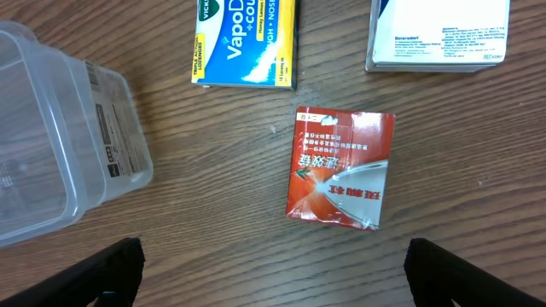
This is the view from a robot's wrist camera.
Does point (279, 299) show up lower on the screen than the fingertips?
Yes.
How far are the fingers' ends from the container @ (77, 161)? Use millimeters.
Approximately 145 mm.
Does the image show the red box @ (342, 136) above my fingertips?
Yes.
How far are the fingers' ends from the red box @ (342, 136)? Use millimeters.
Approximately 128 mm.
